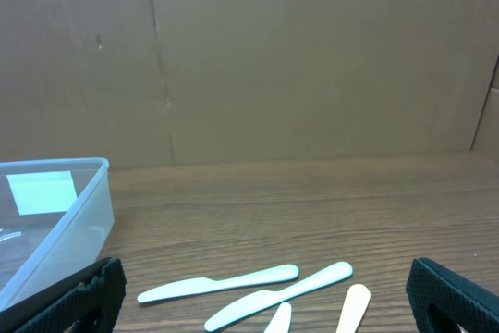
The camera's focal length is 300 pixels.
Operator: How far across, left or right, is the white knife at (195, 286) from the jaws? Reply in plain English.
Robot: The left-right offset of the white knife at (195, 286) with respect to the end effector is 0.07 metres to the left.
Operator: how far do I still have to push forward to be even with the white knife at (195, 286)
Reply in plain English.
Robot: The white knife at (195, 286) lies ahead of the gripper tips, along the gripper axis, by 0.17 metres.
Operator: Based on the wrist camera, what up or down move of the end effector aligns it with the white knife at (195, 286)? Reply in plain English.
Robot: The gripper's vertical error to the white knife at (195, 286), expressed in its own frame, is 0.19 metres down.
